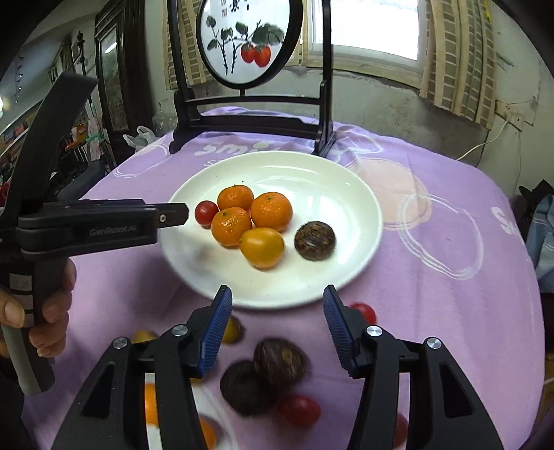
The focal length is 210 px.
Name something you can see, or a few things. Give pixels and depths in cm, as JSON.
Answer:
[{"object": "plate", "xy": [346, 214], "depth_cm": 25.1}, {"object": "tomato", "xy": [299, 410], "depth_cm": 10.9}]

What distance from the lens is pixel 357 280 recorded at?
19.9 cm

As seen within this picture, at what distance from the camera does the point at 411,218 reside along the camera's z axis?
23.9 centimetres

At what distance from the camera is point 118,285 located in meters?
0.201

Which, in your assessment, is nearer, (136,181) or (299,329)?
(299,329)

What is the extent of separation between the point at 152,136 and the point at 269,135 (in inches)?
36.82

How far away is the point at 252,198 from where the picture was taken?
0.246 m

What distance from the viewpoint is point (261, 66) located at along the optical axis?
280 millimetres

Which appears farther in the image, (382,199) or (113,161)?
(113,161)

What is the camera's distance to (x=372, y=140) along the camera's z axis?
394 mm

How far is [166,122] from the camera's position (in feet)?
3.971

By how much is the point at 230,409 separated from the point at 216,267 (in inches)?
5.42

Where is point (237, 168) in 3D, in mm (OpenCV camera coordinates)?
(-64, -105, 314)

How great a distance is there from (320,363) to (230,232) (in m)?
0.146

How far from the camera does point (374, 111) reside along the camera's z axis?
760 millimetres

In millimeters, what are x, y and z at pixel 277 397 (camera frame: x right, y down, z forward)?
(0, 120, 125)

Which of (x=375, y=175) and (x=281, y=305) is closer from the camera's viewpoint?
(x=281, y=305)

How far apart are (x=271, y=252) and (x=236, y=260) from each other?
1.79 inches
